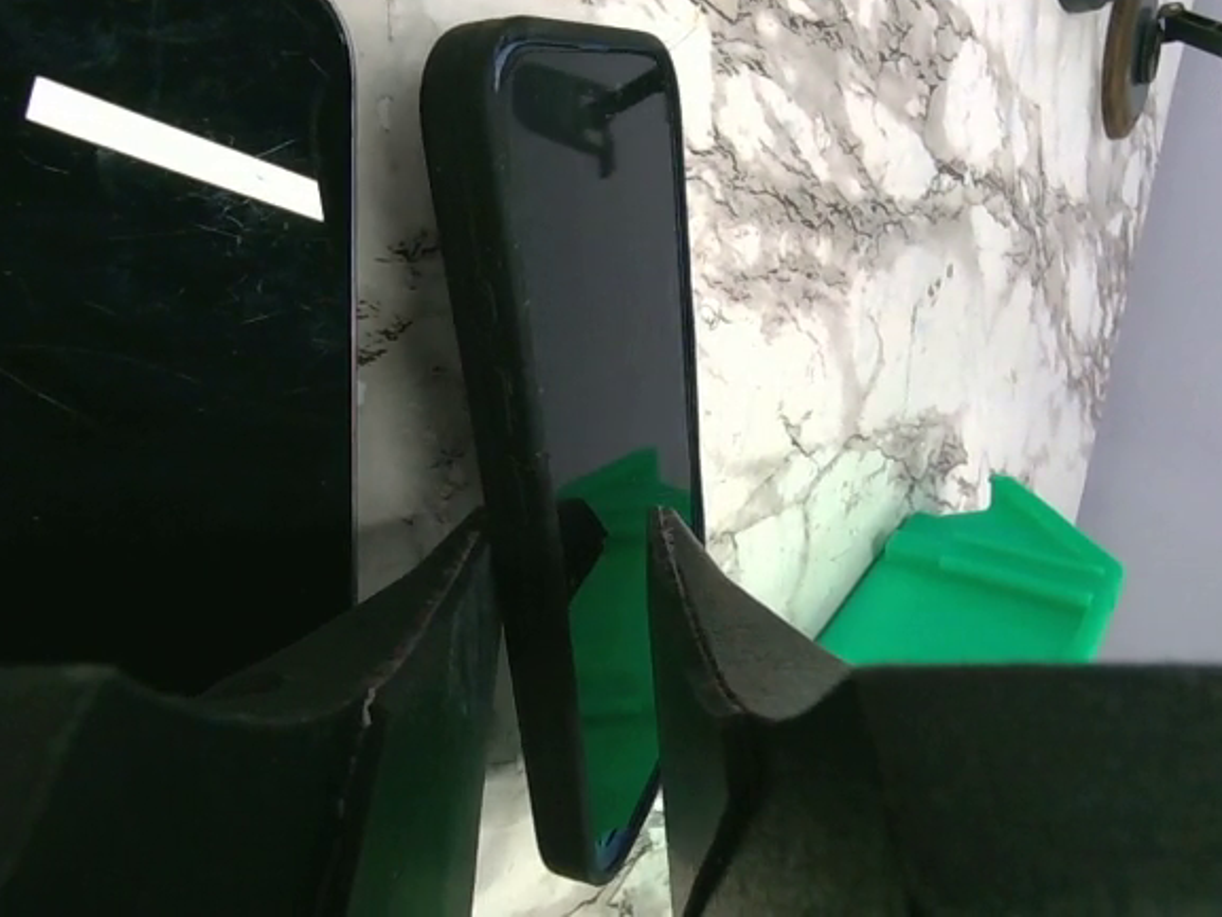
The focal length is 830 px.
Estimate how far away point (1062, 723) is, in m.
0.032
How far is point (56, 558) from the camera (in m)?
0.096
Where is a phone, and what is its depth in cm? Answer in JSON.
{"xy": [551, 117], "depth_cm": 12.4}
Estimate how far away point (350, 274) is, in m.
0.117
